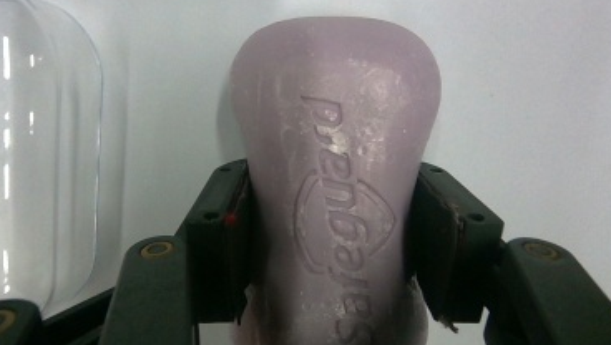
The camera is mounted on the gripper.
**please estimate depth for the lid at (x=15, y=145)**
Approx. 0.106 meters.

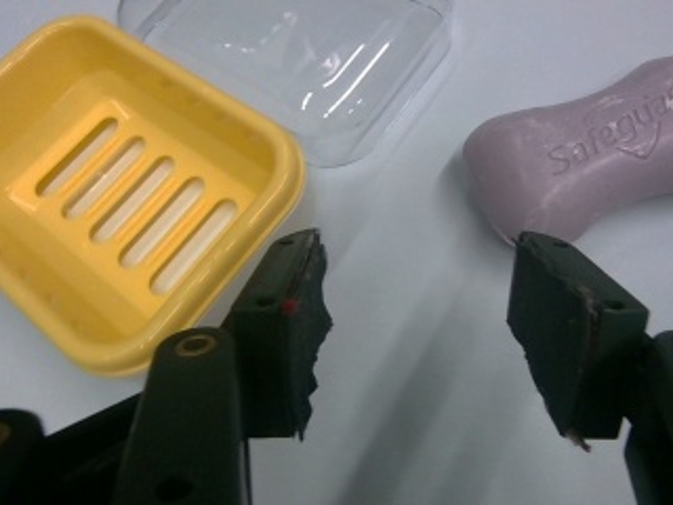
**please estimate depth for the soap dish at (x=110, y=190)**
Approx. 0.187 meters.

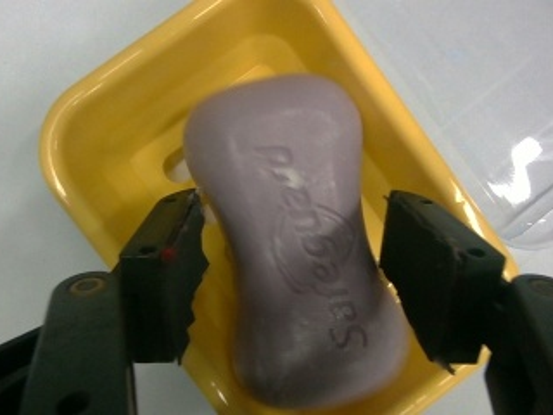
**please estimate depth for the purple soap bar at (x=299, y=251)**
Approx. 0.084 meters.

